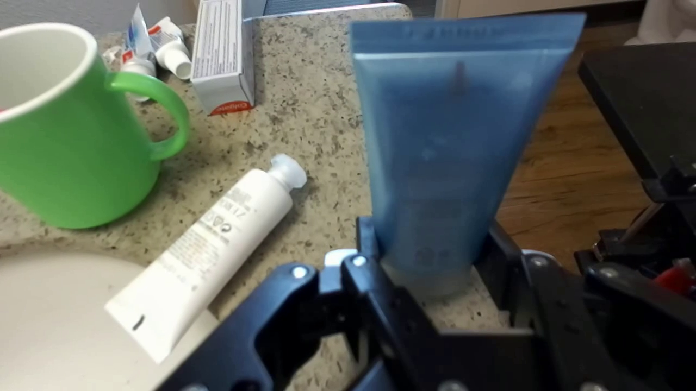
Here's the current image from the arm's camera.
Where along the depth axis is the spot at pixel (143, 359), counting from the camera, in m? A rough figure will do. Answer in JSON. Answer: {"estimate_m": 0.18}
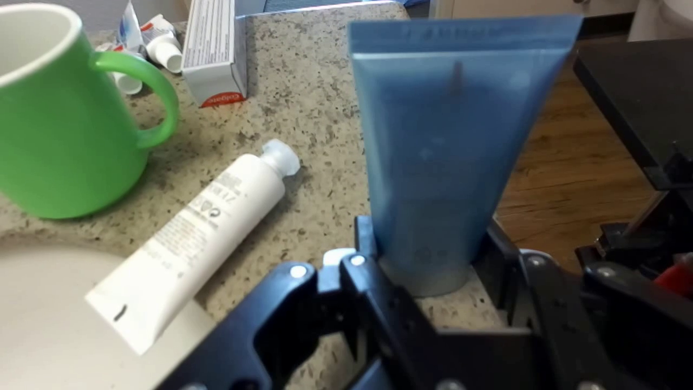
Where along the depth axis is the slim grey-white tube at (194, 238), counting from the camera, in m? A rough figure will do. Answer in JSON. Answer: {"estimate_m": 0.18}
